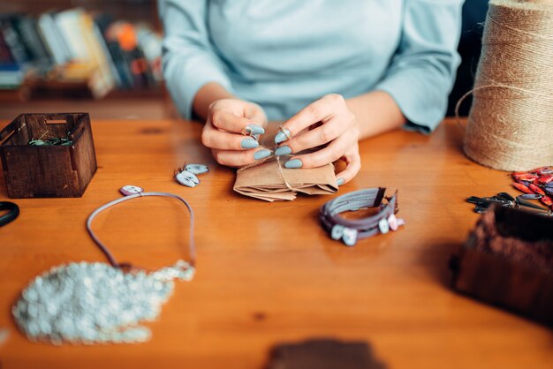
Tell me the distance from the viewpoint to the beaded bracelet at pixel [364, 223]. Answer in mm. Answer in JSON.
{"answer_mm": 614}

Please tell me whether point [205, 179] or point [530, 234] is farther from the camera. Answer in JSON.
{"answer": "point [205, 179]"}

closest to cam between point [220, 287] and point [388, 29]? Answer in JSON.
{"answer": "point [220, 287]"}

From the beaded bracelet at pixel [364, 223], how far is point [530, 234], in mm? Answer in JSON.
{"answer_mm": 134}

